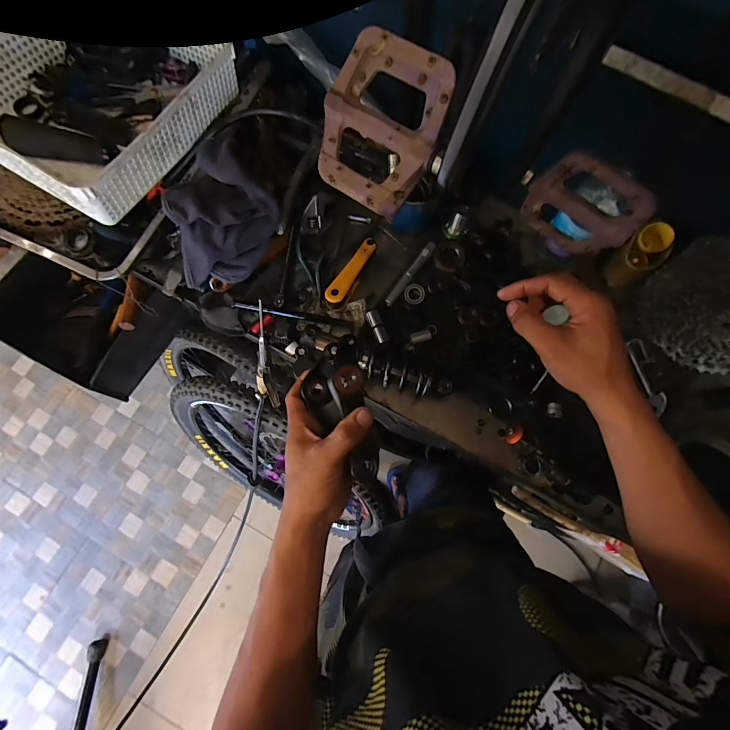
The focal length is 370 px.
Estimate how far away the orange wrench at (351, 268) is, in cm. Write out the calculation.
Edges: (375, 241), (327, 304)
True size across the view ≈ 12.5 cm
Apparent size = √((375 - 327)² + (304 - 241)²) = 79 px
Distance from the camera = focal length · true size / apparent size = 370 · 12.5 / 79 = 58.5 cm
